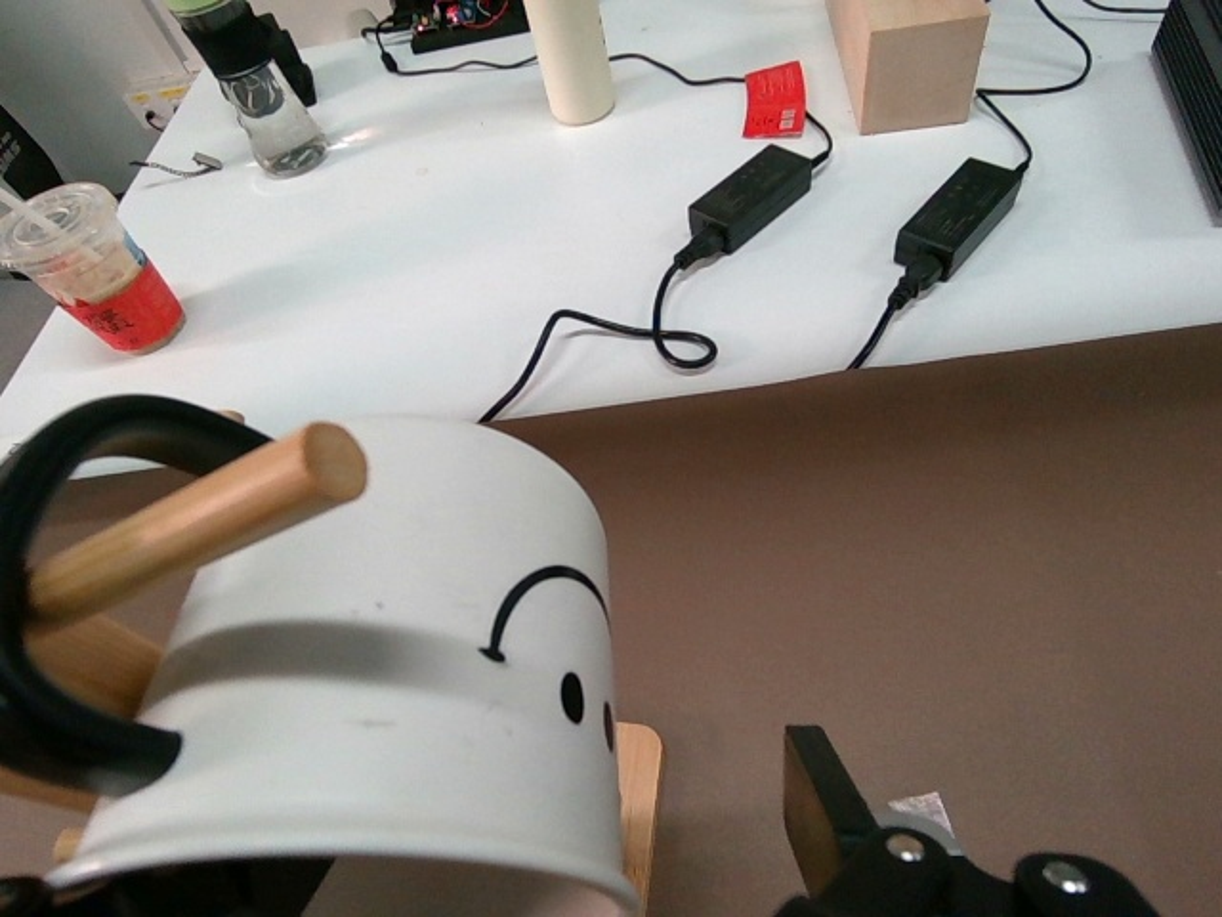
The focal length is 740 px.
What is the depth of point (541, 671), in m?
0.12
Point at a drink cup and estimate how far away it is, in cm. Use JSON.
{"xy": [94, 270], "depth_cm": 59.1}
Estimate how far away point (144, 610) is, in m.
0.48
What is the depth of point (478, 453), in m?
0.14
